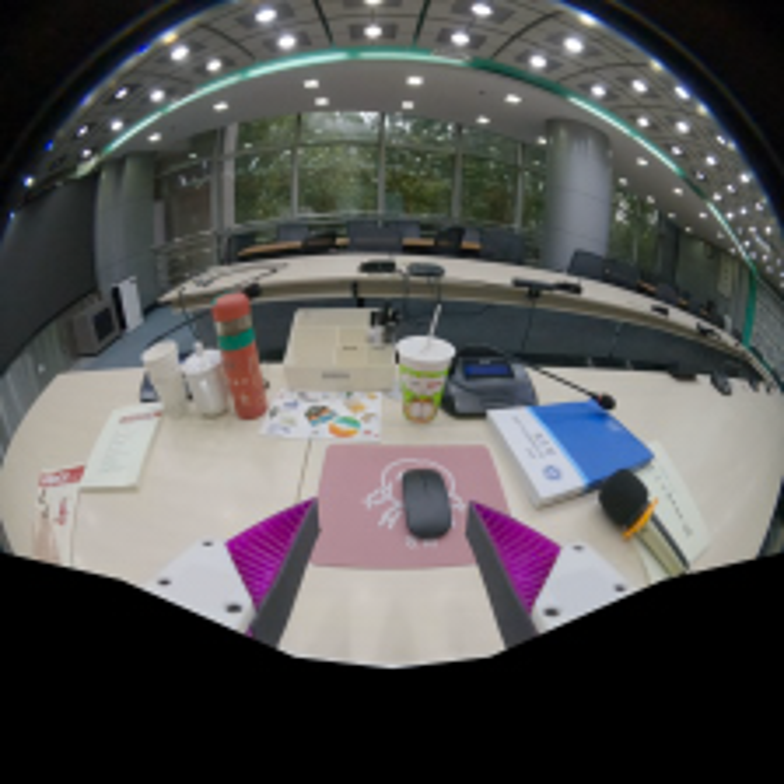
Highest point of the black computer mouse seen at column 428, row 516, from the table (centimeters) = 2
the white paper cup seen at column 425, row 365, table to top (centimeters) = 13
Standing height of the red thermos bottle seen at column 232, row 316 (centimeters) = 22
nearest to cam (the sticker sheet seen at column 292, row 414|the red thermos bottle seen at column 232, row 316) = red thermos bottle
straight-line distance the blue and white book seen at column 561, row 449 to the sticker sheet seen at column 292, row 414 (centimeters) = 47
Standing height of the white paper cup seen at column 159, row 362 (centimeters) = 14
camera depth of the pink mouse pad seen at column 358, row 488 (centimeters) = 41
